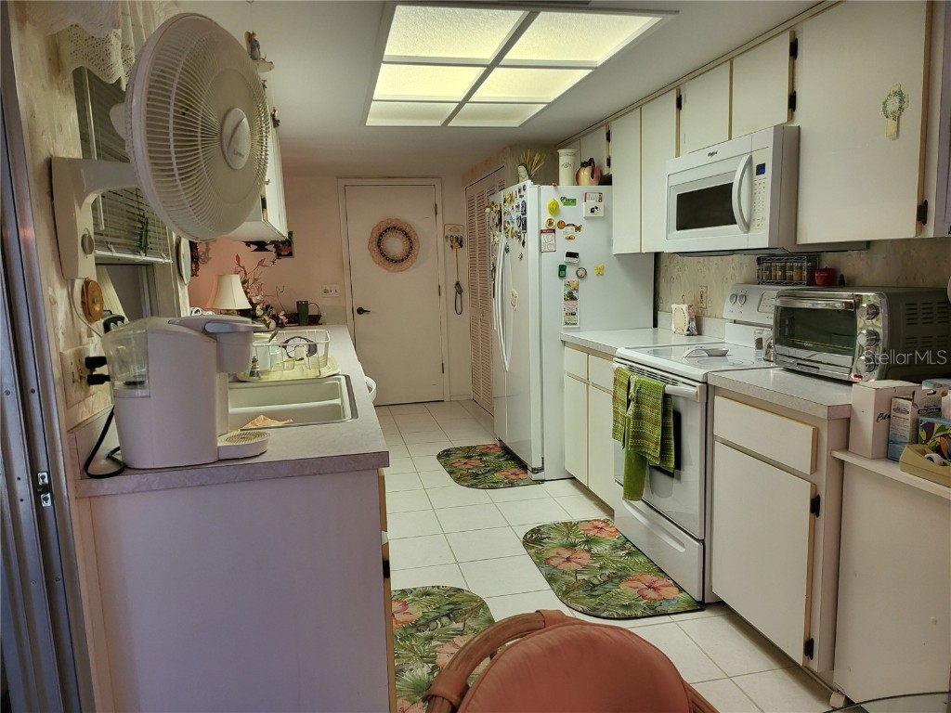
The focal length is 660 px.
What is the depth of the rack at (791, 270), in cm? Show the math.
Edge pixels: (756, 266), (818, 266)
True size ≈ 25.7 cm
Size in the image = 818 − 756 = 62 px
Distance from the camera = focal length × true size ÷ size in the image = 660 × 25.7 ÷ 62 = 273.6 cm
